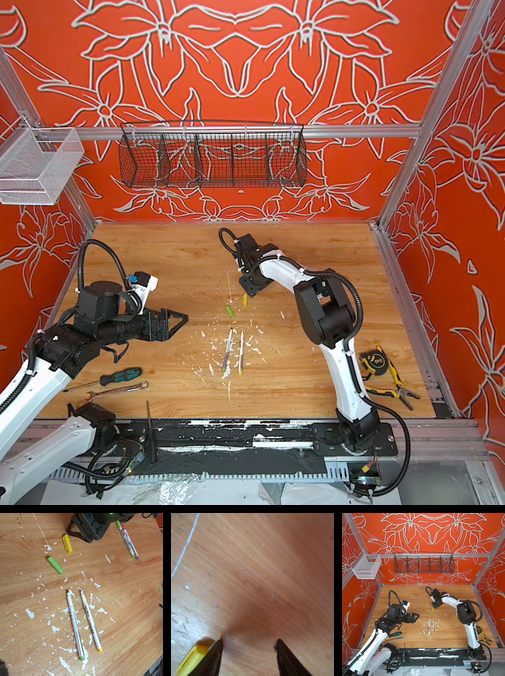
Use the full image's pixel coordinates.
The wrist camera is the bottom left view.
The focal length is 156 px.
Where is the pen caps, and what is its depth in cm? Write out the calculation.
Position in the image: (55, 564)
Endpoints: (48, 557), (62, 573)
Apparent span = √((62 - 48)² + (573 - 557)²) = 21 px
True span ≈ 4.3 cm
Distance from the camera = focal length · true span / apparent span = 156 · 4.3 / 21 = 31.9 cm
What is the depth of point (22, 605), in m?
0.28
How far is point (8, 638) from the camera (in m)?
0.26
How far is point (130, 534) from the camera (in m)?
0.54
